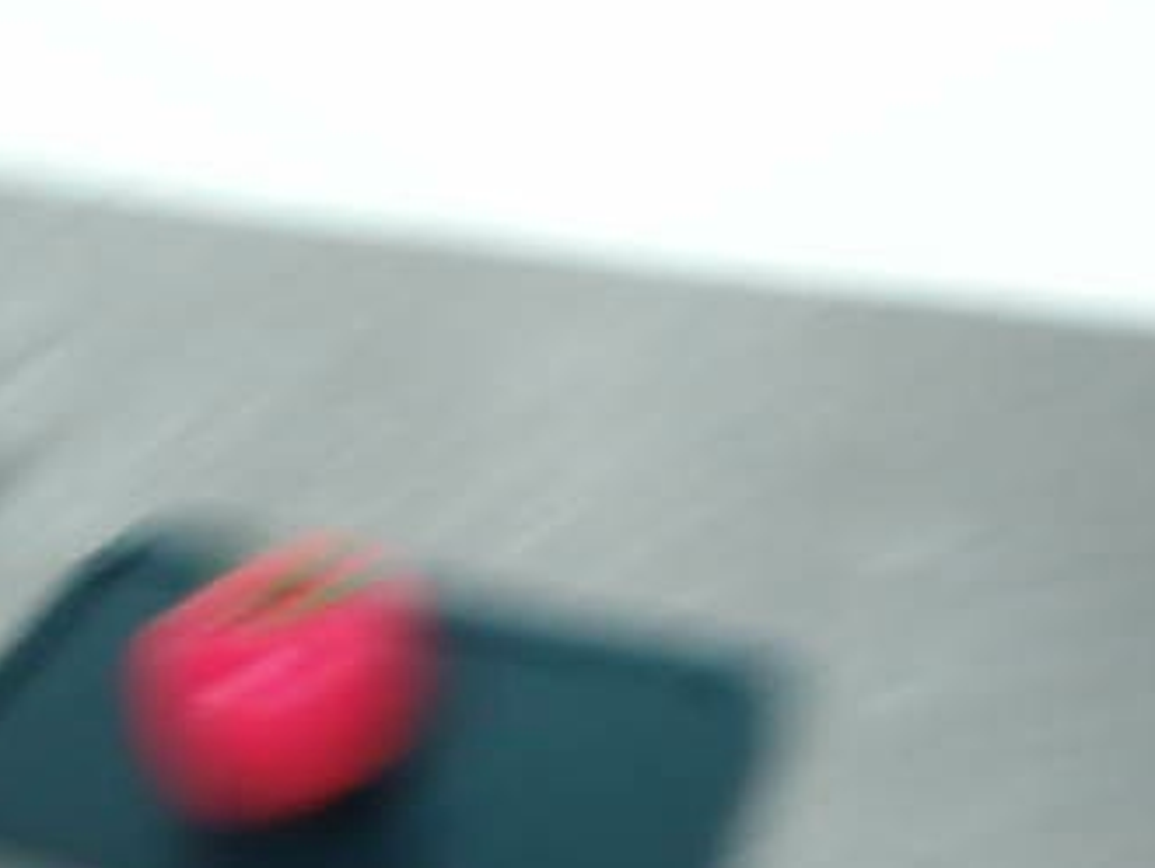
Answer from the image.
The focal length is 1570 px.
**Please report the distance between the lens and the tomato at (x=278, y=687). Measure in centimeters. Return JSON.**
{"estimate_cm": 45}

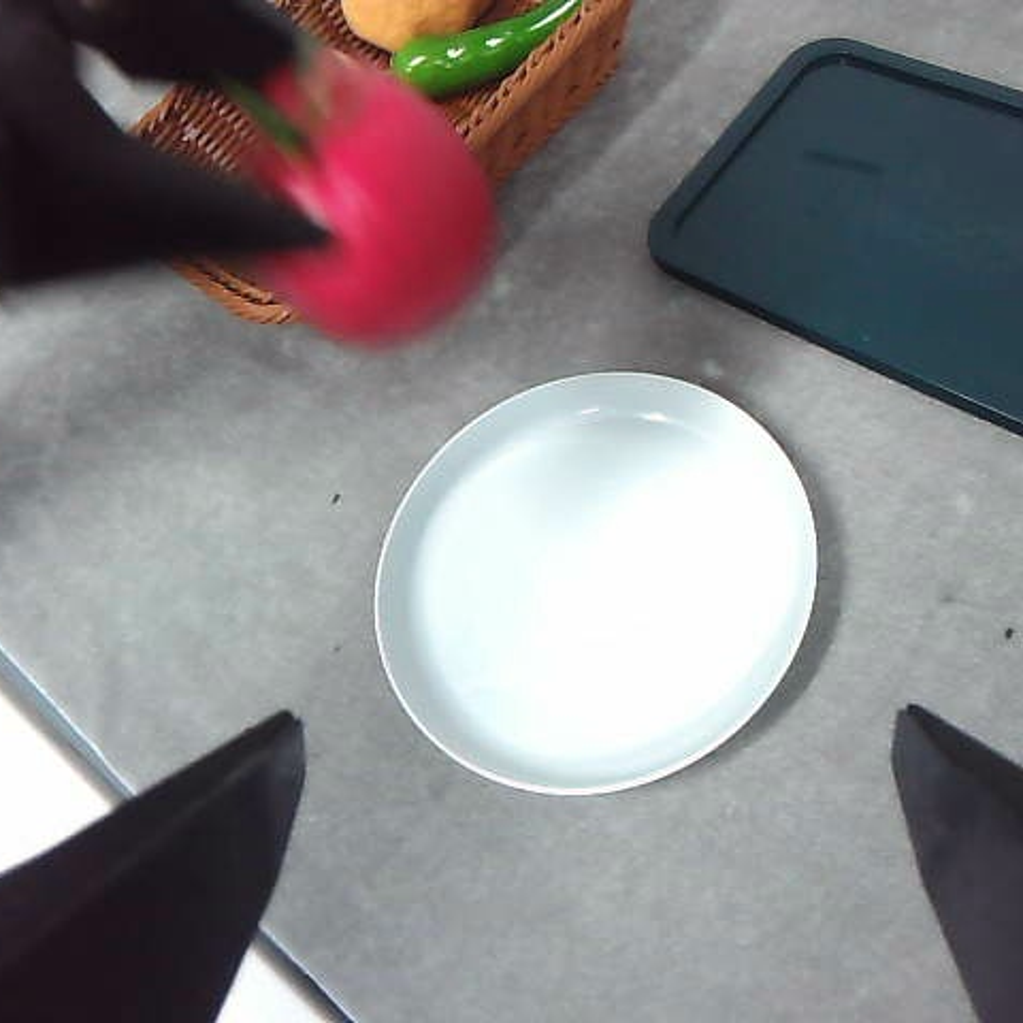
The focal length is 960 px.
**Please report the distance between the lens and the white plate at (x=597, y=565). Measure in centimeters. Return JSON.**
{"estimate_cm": 41}

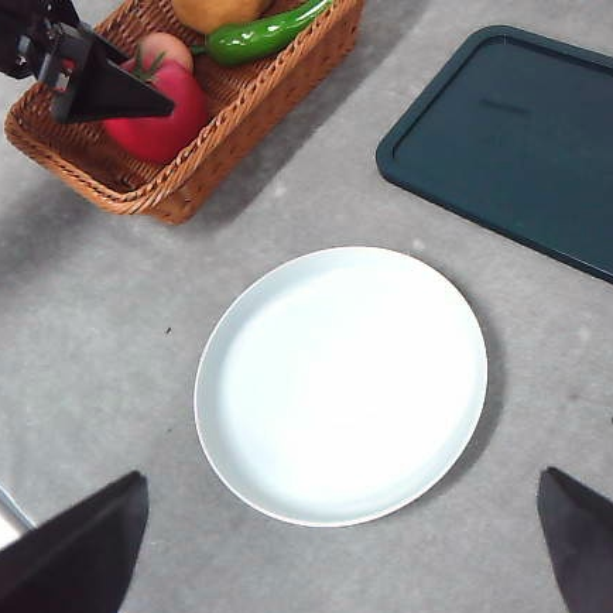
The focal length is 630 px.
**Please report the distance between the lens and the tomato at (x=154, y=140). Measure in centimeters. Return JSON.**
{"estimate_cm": 50}

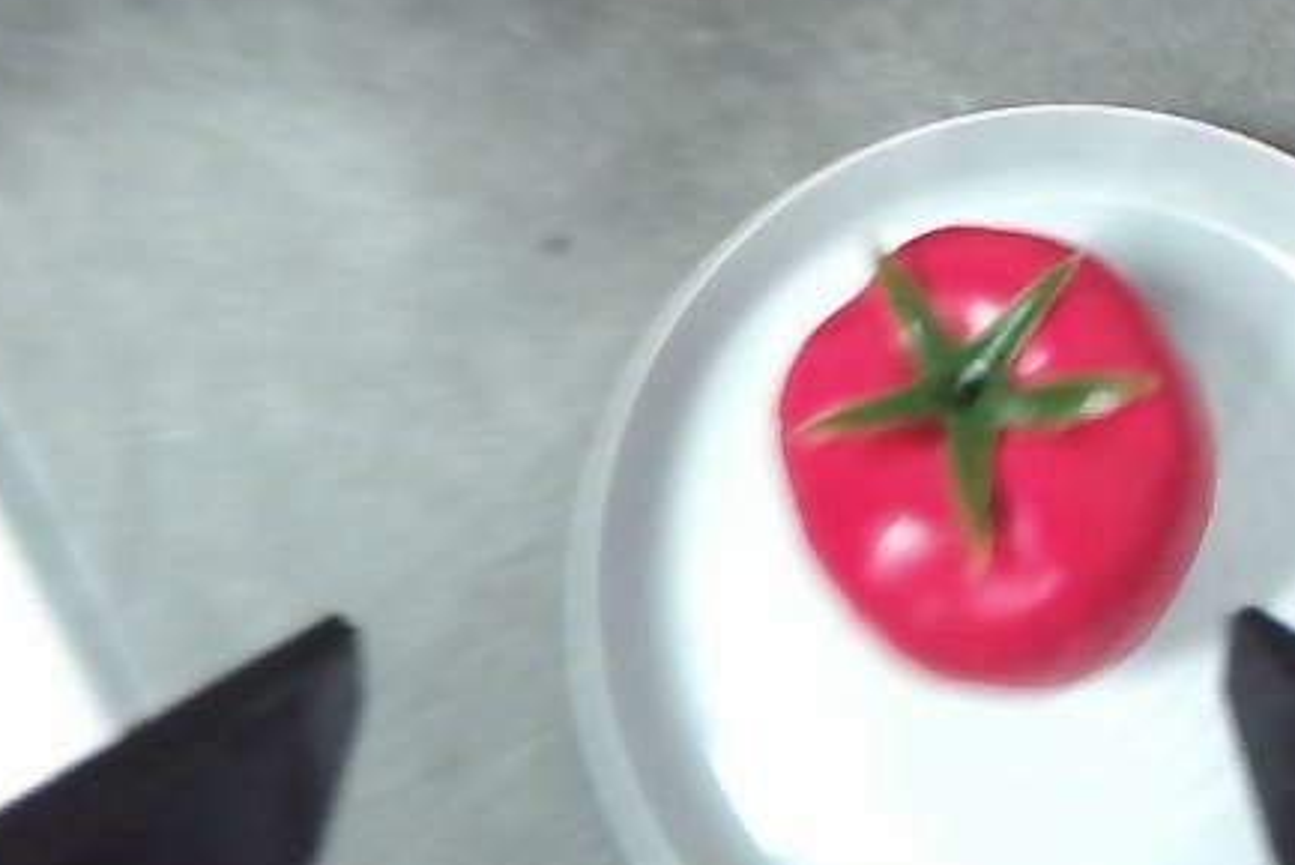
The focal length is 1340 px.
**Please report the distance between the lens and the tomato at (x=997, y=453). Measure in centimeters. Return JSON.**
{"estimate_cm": 22}

